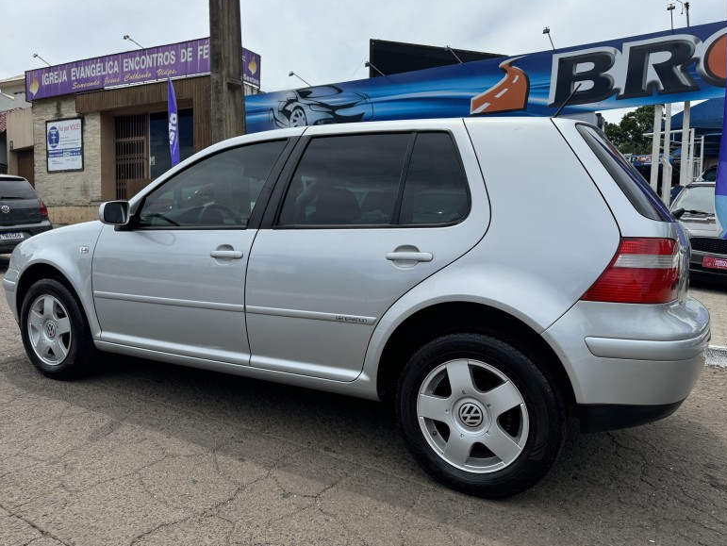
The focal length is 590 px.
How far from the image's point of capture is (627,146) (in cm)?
4064

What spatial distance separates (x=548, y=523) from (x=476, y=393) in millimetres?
593

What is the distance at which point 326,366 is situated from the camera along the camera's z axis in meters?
2.97

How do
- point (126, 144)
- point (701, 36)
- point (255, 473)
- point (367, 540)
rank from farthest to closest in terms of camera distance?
point (126, 144) > point (701, 36) > point (255, 473) > point (367, 540)

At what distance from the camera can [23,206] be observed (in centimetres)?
1012

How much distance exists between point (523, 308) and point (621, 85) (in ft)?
31.6

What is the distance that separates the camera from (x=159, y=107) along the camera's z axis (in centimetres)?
1906

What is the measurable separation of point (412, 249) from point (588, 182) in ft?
2.63

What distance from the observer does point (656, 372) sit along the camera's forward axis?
2344 millimetres

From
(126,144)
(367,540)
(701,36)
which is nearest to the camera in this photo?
(367,540)

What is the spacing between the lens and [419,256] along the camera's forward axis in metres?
2.68

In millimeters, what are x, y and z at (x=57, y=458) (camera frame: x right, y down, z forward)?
(-1513, 917, 2915)

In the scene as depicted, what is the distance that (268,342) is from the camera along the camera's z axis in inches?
123

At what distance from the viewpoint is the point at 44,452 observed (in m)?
2.99

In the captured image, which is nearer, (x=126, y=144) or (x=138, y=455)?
(x=138, y=455)

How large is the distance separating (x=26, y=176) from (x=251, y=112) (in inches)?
572

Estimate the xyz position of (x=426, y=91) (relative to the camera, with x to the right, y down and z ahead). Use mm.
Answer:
(1372, -3955, 12925)

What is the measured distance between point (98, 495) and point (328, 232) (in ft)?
5.19

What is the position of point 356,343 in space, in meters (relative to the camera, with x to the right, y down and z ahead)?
(-0.03, 0.34, 2.84)

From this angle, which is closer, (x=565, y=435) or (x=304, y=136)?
(x=565, y=435)

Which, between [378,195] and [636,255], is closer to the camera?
[636,255]

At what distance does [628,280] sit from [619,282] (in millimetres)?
34

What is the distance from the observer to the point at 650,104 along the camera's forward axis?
10.5 meters
